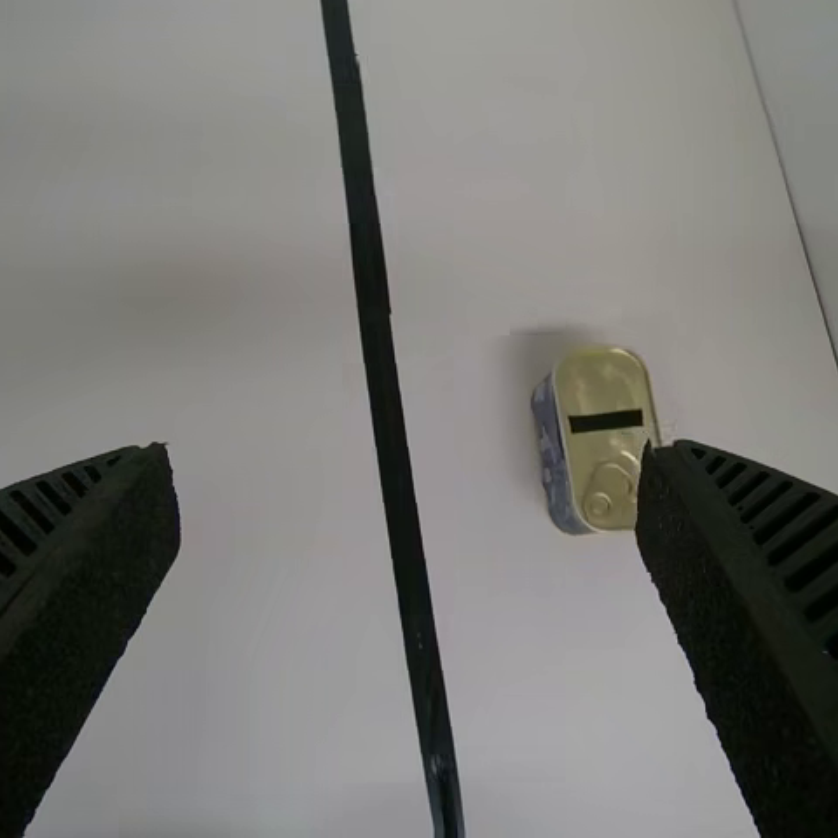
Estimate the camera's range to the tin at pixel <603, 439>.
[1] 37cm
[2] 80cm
1

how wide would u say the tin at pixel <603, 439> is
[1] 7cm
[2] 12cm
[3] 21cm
1

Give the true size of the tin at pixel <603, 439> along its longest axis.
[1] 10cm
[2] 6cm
1

